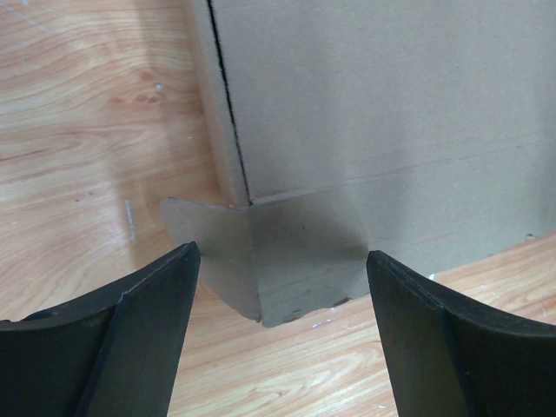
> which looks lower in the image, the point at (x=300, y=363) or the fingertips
the point at (x=300, y=363)
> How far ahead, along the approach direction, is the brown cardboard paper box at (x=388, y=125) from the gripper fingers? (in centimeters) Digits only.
3.6
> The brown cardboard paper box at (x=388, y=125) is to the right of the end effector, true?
yes
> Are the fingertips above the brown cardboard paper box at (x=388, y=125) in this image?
no
